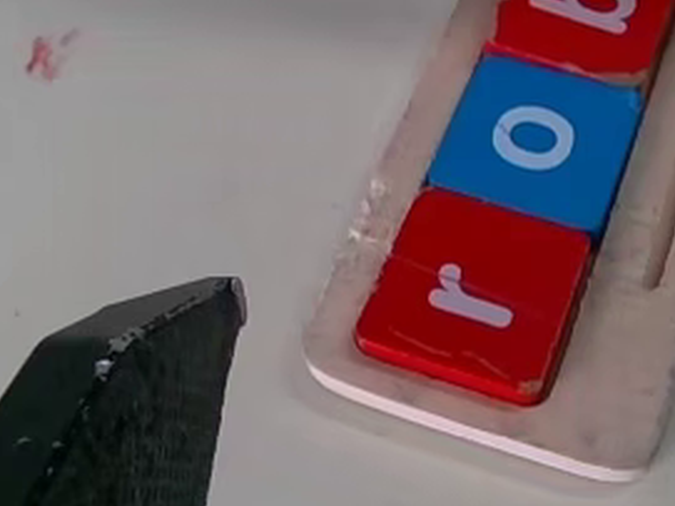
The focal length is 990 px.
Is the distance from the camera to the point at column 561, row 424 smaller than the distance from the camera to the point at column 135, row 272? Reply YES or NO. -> YES
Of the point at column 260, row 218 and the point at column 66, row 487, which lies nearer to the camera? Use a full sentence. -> Between the point at column 66, row 487 and the point at column 260, row 218, the nearer to the camera turns out to be the point at column 66, row 487.
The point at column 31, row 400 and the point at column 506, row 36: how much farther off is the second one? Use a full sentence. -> The depth gap between the point at column 31, row 400 and the farther point at column 506, row 36 is 10.3 centimeters.
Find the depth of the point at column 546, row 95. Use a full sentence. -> Looking through the camera, the point at column 546, row 95 is about 17.0 centimeters away.
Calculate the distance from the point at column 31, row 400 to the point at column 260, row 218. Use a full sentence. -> The distance of the point at column 31, row 400 from the point at column 260, row 218 is about 10.6 centimeters.
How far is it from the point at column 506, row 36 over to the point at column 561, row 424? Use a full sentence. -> The straight-line distance between the point at column 506, row 36 and the point at column 561, row 424 is 7.2 centimeters.
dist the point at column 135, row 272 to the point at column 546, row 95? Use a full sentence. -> The distance separating the point at column 135, row 272 and the point at column 546, row 95 is roughly 7.7 centimeters.
